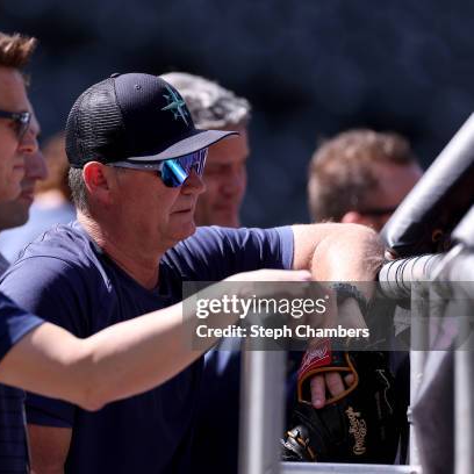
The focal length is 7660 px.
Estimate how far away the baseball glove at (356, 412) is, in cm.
987.9
